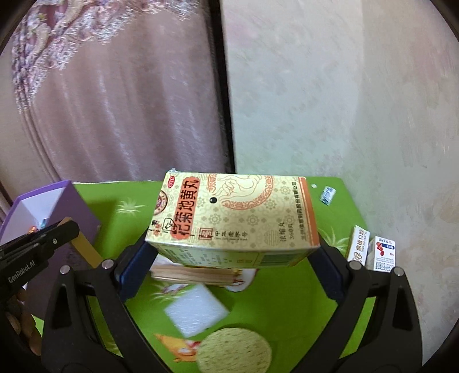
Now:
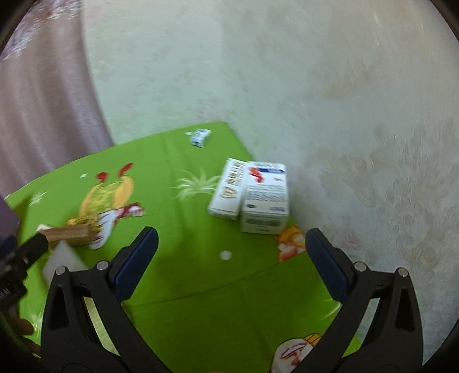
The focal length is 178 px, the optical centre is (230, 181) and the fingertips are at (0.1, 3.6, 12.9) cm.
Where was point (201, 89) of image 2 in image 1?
[331, 146]
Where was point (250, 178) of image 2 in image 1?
[377, 251]
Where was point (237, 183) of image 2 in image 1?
[362, 250]
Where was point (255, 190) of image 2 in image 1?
[379, 261]
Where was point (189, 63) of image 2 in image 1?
[328, 120]
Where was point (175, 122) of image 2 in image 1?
[301, 170]
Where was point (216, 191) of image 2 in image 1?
[349, 254]
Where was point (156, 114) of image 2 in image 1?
[287, 160]
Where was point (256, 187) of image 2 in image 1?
[380, 259]
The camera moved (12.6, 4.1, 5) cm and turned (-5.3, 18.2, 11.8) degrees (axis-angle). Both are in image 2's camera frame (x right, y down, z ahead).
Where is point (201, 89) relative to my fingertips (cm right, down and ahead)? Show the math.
Match in image 1: (331, 146)
Lens distortion: too large to triangulate
Estimated depth ≈ 28.2 cm
Right of the camera ≈ -5.1 cm
Down from the camera ≈ -16.4 cm
From the fingertips = (right, down, depth) - fingertips = (-5.1, -16.4, 28.2) - (0.1, 3.6, 12.9) = (-5.2, -20.0, 15.3) cm
Is that point where the fingertips would close? no
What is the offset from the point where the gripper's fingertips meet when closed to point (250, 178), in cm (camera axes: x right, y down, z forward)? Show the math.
Match in image 1: (377, 251)
Lens distortion: too large to triangulate
Estimated depth ≈ 17.1 cm
Right of the camera = (x - centre x) * depth / focal length = (250 - 230) * 17.1 / 178 = 1.9 cm
Down from the camera = (y - centre y) * depth / focal length = (178 - 181) * 17.1 / 178 = -0.3 cm
From the fingertips = (right, down, depth) - fingertips = (1.9, -0.3, 17.1) - (0.1, 3.6, 12.9) = (1.8, -3.9, 4.2) cm
Is that point where the fingertips would close? no
